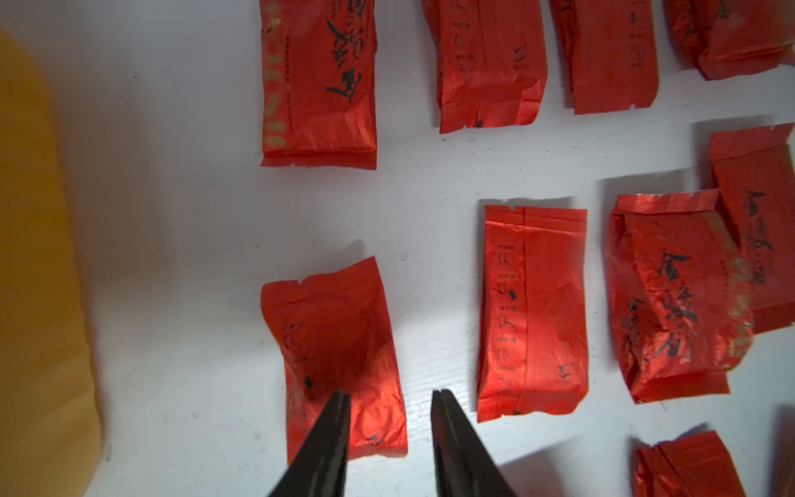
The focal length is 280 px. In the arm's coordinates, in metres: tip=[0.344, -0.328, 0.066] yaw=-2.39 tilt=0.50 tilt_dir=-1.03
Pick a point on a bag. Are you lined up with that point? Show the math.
Bag: at (335, 344)
Going straight down, the gripper lands at: (385, 364)
Offset right in the picture ≈ -0.023 m
Offset up in the picture ≈ 0.009 m
Picture right, in the arm's axes = (cos(yaw), sin(yaw)) = (cos(-2.39), sin(-2.39)) = (-0.731, -0.683)
Picture up, in the arm's axes = (-sin(yaw), cos(yaw)) = (0.683, -0.731)
Move = offset right × picture right + offset up × picture up = -0.023 × (-0.731, -0.683) + 0.009 × (0.683, -0.731) = (0.023, 0.009) m
New position = tip + move = (0.344, -0.328) + (0.023, 0.009) = (0.367, -0.319) m
Length of the move = √(0.023² + 0.009²) = 0.025 m
Lined up (within 0.02 m)? 0.025 ≥ 0.02, so no
